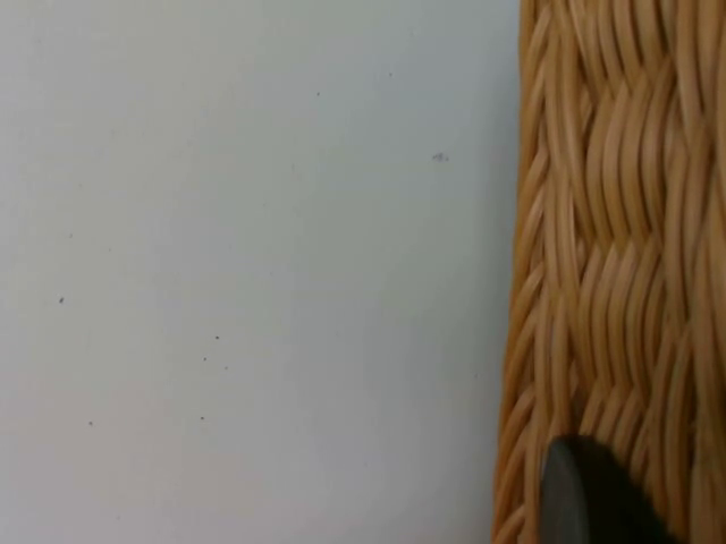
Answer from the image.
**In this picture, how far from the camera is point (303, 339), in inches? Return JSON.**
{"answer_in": 7.8}

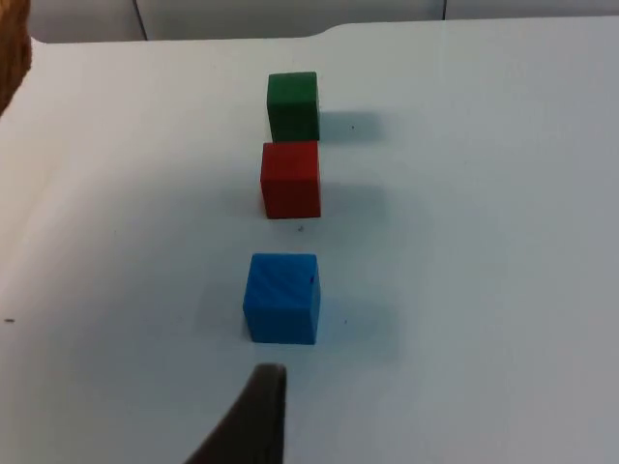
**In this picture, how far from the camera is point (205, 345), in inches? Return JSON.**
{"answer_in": 17.8}

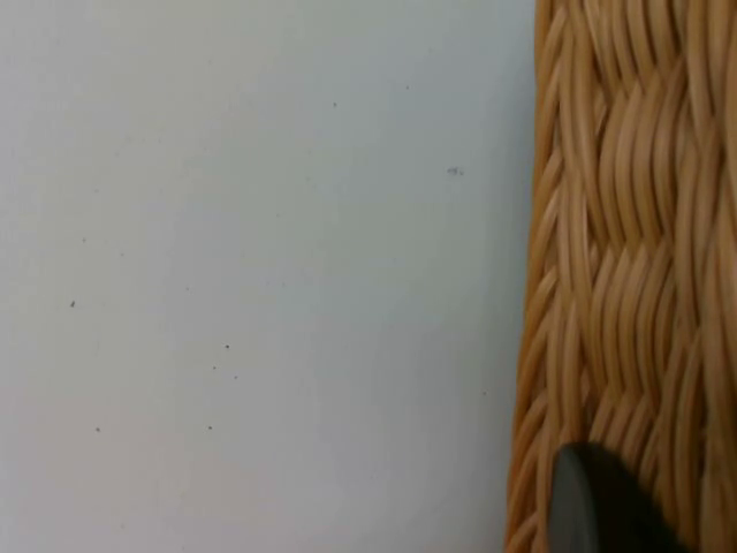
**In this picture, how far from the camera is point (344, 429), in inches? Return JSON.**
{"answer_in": 8.1}

